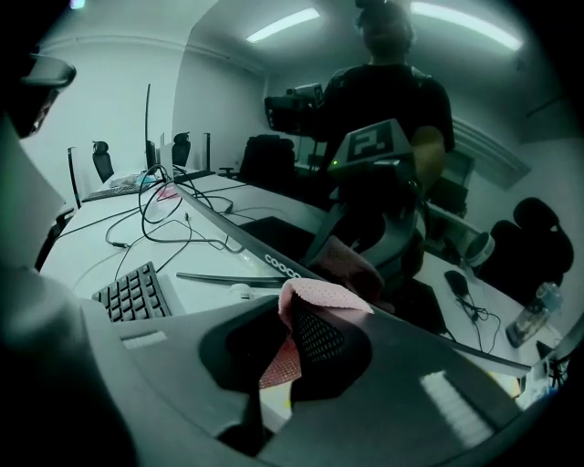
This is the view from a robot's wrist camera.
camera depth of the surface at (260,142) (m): 2.3
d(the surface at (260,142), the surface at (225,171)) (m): 1.0
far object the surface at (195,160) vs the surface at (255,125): surface at (255,125)
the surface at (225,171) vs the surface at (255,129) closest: surface at (225,171)
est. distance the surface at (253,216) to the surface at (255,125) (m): 3.8
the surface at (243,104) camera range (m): 2.4
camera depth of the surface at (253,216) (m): 0.4
